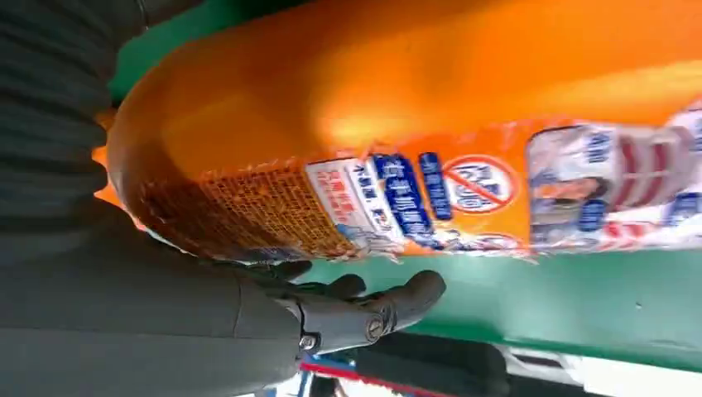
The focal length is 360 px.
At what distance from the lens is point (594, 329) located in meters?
0.41

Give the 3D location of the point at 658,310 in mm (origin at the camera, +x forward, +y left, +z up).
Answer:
(296, -257, -92)

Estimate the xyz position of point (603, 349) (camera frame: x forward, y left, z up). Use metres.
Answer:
(0.494, -0.351, -0.208)

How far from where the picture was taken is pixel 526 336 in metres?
0.53

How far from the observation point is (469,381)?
619 millimetres

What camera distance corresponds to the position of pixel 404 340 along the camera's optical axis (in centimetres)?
68.0

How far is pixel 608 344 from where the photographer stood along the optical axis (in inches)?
18.20

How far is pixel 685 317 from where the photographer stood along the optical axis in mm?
298

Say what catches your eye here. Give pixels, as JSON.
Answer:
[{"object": "orange bottle", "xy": [431, 141]}]

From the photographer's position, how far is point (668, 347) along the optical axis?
400 mm

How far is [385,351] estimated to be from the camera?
689 mm
